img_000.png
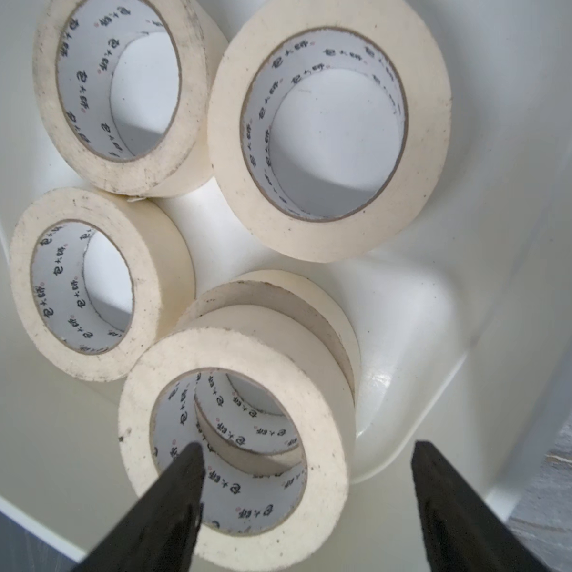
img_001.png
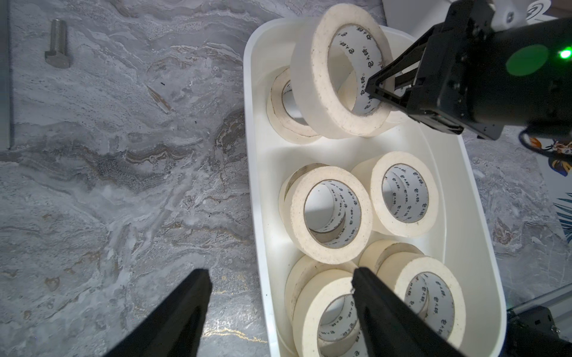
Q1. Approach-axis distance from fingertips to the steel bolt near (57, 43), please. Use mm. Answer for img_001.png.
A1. 249 mm along the approach axis.

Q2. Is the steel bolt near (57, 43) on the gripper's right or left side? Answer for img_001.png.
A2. Should be left.

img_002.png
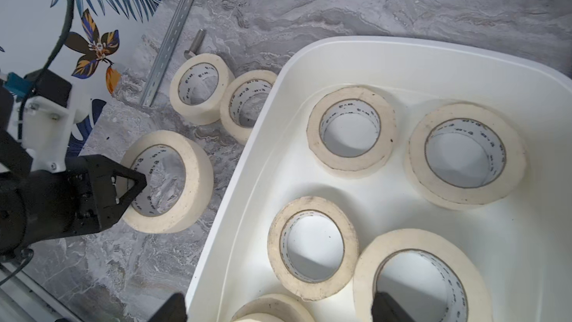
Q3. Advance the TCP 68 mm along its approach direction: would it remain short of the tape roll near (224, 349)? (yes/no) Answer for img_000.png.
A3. No

